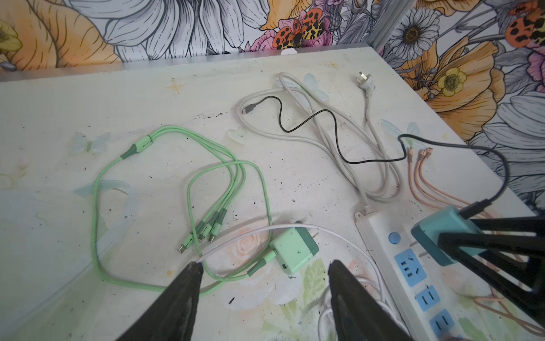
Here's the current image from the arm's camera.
If you push the white power strip at pixel column 380, row 230 sideways from its right side, as seen from the camera, does it move toward the gripper or away from the gripper?
Answer: toward the gripper
To reach the white power strip at pixel column 380, row 230 from the image centre, should the gripper move away from or towards the image's left edge?
Answer: away from
